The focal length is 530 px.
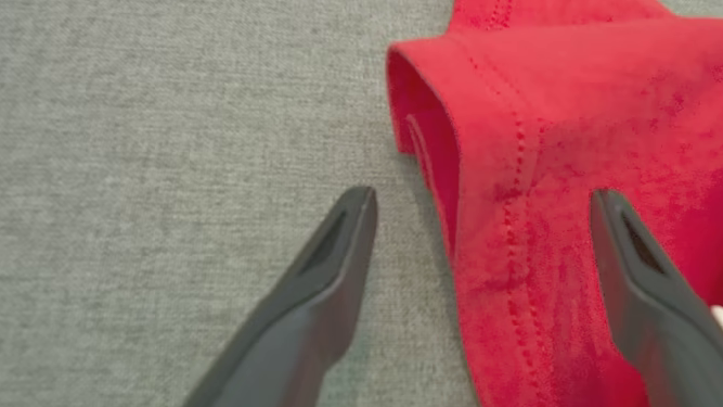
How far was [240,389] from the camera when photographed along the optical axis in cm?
7.2

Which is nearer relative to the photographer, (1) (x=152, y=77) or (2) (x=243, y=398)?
(2) (x=243, y=398)

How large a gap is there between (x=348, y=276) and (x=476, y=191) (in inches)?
1.16

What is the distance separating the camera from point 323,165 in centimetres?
13.6

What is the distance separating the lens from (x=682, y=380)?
62 millimetres

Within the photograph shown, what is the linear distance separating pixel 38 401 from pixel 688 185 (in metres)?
0.143

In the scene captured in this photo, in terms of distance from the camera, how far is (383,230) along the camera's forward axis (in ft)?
0.421

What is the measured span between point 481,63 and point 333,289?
5.4 centimetres

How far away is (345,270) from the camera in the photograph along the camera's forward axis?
0.088 metres

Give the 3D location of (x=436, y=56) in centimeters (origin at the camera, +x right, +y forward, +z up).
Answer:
(1.5, 10.5, 3.0)

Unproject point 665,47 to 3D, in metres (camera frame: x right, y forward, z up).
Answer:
(0.069, 0.109, 0.036)

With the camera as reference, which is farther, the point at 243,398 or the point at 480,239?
the point at 480,239

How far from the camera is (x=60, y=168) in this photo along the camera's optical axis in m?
0.131

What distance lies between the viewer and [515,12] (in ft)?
0.532

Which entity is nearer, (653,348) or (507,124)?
(653,348)

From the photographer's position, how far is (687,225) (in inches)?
4.55

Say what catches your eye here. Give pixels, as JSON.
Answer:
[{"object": "red fabric", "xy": [554, 259]}]

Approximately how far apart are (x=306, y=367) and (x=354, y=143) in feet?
0.238
